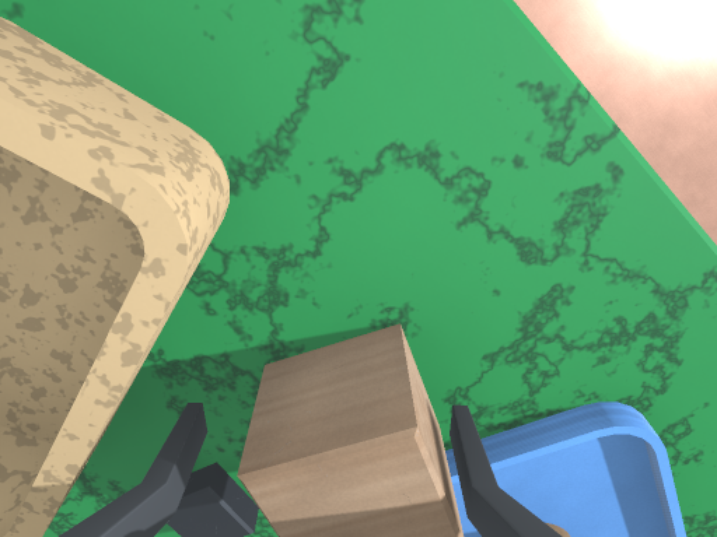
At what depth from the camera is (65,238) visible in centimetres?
12.4

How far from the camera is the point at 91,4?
10.3 centimetres

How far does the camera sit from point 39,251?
0.12m

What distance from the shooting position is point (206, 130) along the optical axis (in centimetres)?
11.5

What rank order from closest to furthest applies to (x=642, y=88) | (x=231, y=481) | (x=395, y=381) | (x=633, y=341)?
(x=395, y=381), (x=633, y=341), (x=231, y=481), (x=642, y=88)

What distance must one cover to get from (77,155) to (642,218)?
129mm

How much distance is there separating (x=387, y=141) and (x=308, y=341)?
0.06 metres

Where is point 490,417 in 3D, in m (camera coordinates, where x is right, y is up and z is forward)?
(0.043, -0.048, 0.158)

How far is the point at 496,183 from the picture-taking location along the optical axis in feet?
0.40

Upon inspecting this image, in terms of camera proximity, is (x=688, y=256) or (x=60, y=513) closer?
(x=688, y=256)

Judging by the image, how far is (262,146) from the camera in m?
0.12

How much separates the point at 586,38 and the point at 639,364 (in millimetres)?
889

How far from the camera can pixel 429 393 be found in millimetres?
153

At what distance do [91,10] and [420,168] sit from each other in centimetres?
8.0

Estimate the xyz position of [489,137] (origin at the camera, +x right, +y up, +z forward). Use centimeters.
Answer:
(3.1, 3.1, 11.7)

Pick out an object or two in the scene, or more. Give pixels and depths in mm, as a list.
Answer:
- block (214, 506): 158 mm

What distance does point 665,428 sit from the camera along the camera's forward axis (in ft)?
0.53

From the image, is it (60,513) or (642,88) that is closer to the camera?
(60,513)
